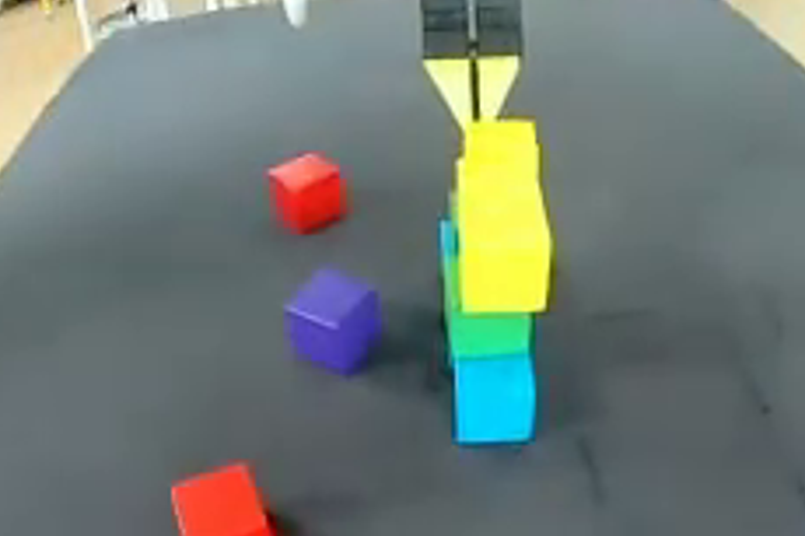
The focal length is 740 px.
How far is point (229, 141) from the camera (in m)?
0.483
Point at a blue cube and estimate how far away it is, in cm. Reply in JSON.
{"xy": [498, 401], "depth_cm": 28.8}
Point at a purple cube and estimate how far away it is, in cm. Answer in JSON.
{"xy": [334, 313], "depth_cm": 31.1}
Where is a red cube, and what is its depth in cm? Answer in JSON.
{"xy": [218, 506], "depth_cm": 23.5}
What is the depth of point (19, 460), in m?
0.277
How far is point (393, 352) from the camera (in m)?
0.336
